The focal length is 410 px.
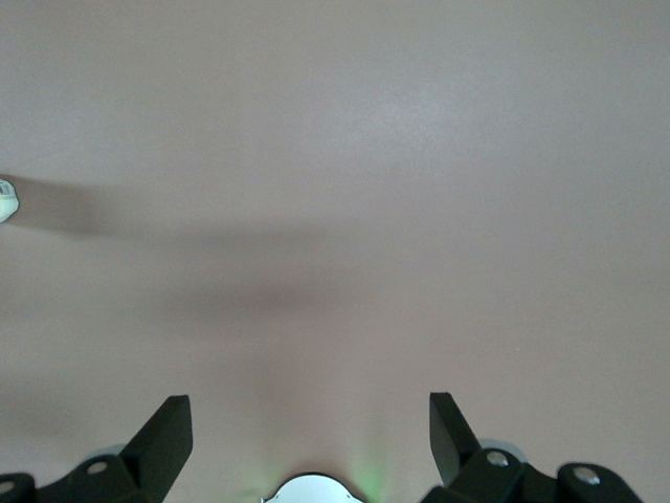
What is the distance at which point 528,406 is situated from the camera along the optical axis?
676 millimetres

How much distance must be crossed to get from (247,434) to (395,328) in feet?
1.04

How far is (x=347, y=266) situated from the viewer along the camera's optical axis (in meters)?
0.63

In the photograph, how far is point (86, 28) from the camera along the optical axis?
559mm

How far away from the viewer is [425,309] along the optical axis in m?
0.64

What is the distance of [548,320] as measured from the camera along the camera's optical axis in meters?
0.64

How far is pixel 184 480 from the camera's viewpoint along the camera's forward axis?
0.72m

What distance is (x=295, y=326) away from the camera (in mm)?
653

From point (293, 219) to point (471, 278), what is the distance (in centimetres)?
28.9

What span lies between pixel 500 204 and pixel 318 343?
355mm

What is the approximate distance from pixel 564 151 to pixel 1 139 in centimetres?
82.8

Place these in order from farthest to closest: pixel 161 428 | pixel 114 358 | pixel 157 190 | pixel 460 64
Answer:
1. pixel 114 358
2. pixel 157 190
3. pixel 460 64
4. pixel 161 428

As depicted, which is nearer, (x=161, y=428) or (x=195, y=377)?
(x=161, y=428)

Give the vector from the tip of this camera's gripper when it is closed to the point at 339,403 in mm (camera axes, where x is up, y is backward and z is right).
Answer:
(-195, -519, 14)

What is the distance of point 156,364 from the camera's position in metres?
0.67

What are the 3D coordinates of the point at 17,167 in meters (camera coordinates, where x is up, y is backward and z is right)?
(0.129, -0.603, -0.481)

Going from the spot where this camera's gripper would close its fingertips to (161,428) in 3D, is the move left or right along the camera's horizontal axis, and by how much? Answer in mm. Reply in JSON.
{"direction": "left", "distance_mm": 44}

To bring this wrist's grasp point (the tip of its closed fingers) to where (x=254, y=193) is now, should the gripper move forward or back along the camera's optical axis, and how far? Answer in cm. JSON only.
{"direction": "forward", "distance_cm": 44.2}

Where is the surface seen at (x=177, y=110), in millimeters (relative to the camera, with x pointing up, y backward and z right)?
(206, -582, -231)

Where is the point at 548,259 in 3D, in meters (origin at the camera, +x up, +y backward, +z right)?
(-0.010, -0.620, 0.324)

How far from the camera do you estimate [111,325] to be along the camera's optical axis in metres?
0.66

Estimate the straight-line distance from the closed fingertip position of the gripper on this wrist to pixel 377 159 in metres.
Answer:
0.48

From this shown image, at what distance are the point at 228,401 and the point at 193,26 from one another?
1.905 feet

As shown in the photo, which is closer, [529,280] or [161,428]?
[161,428]

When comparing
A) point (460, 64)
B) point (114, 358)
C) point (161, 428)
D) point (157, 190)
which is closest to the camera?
point (161, 428)

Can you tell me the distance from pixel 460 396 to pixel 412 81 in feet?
1.65

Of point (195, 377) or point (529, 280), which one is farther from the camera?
point (195, 377)
